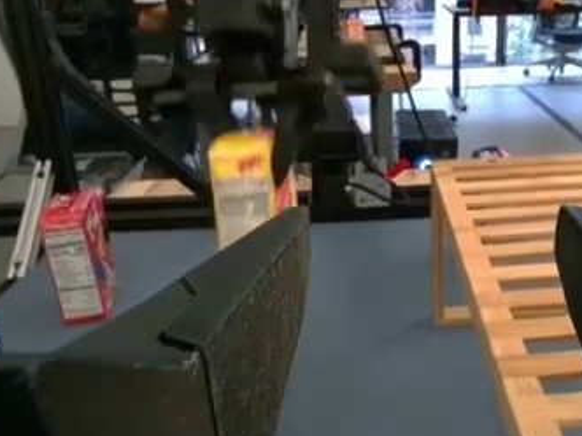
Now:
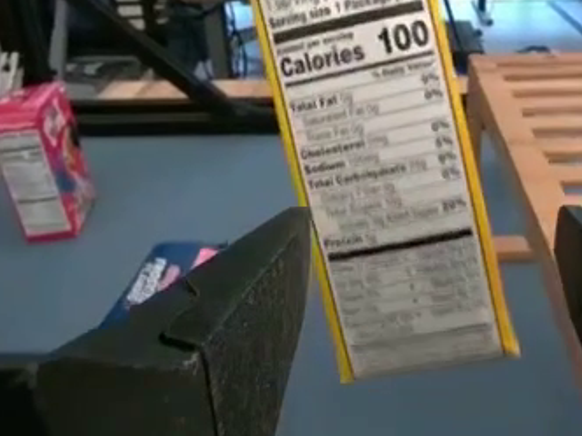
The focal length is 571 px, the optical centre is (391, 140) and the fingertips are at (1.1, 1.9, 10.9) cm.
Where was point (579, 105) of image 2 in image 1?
[510, 199]
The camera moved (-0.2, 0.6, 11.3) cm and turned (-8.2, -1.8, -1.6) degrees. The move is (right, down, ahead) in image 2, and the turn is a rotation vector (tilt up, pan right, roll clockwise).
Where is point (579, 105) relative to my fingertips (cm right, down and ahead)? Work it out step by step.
In image 1: (510, 199)
Lens distortion: small
Without the rotation = (510, 199) rotated by (8.2, 1.8, 1.6) degrees = (528, 121)
Shift in x = 528 - 579 = -51 px
Pixels from centre = 528 - 391 = 137 px
Depth = (focal length × move right - pixels from centre × move ahead) / shift = (571 × (-0.2) - 137 × 11.3) / (-51) = (-114.2 - 1548.1) / (-51) = -1662.3 / (-51) = 32.6 cm
Right of the camera = (x - centre x) × depth / focal length = (579 - 391) × 32.6 / 571 = 10.7 cm
Down from the camera = (y - centre y) × depth / focal length = (105 - 140) × 32.6 / 571 = -2.0 cm
From the fingertips = (right, down, depth) - fingertips = (10.7, -2.0, 32.6) - (1.1, 1.9, 10.9) = (9.6, -3.9, 21.7) cm
Between the fingers? no
